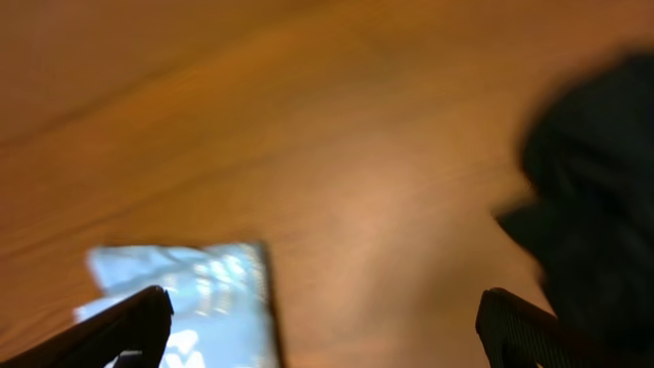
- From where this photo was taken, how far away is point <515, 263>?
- Around 301 millimeters.
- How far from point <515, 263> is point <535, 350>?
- Around 268 millimeters.
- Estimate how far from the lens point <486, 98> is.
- Around 336 millimeters.
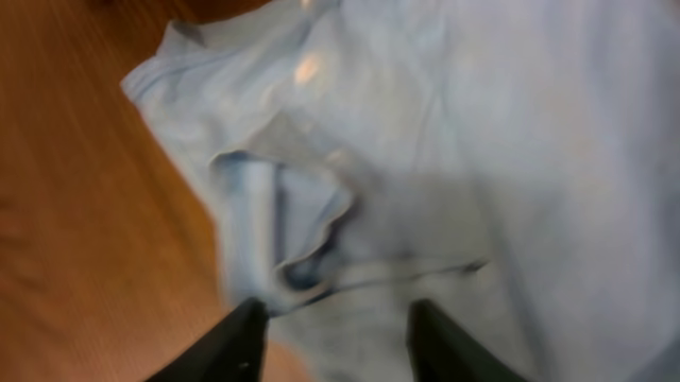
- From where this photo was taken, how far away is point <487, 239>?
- Around 146 millimeters.
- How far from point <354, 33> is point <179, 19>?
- Around 111 millimeters.
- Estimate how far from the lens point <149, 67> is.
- Around 186 millimeters.
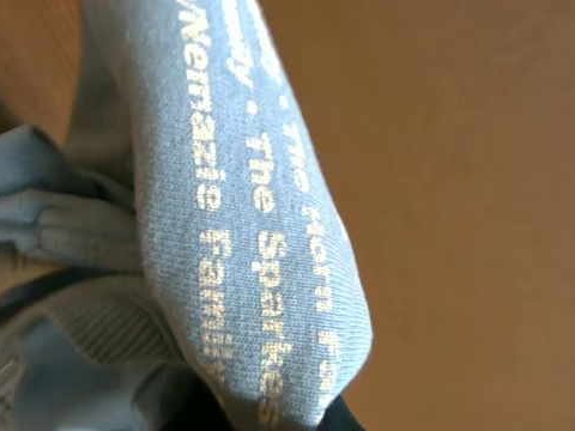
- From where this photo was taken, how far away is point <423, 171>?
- Around 281 millimeters.
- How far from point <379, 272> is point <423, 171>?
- Around 121 millimeters.
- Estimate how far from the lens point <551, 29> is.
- Around 199 millimeters.
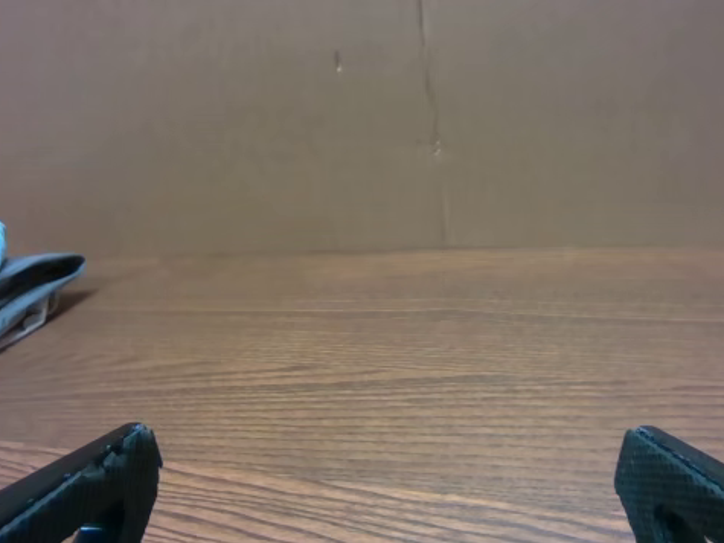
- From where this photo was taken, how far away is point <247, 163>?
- Around 656 millimeters.
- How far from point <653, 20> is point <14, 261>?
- Around 739 millimeters.
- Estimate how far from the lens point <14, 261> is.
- Around 595 millimeters.
